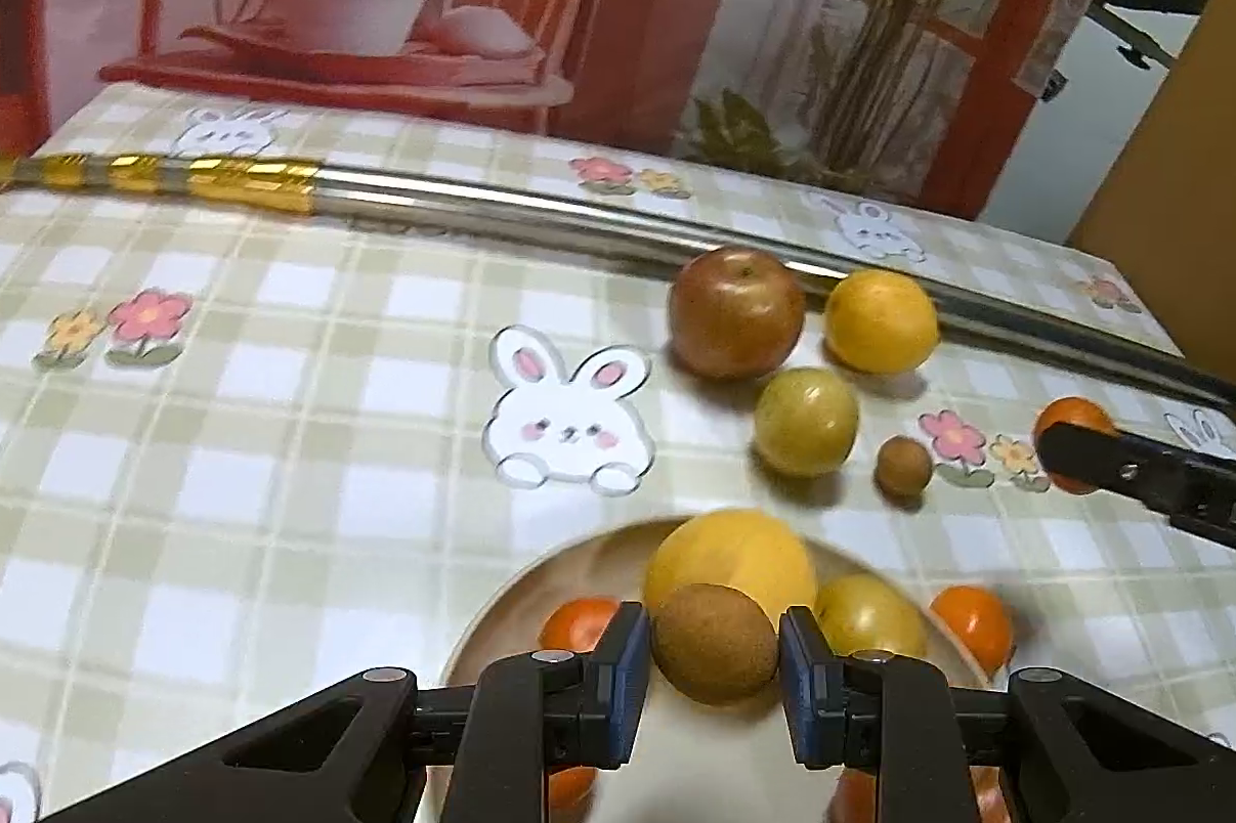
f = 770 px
<question>Scanning this photo from bottom to top, which do you reach first, the small brown fruit at pixel (903, 471) or the yellow lemon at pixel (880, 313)?</question>
<answer>the small brown fruit</answer>
<question>If you index the photo as a matrix with rows counted from the top, does the yellow lemon sit in a later row than the small brown fruit at pixel (903, 471)?</question>
<answer>no</answer>
<question>If the image were cropped to keep only x < width / 2, would the yellow-green fruit at pixel (806, 420) be cut out?</question>
<answer>yes</answer>
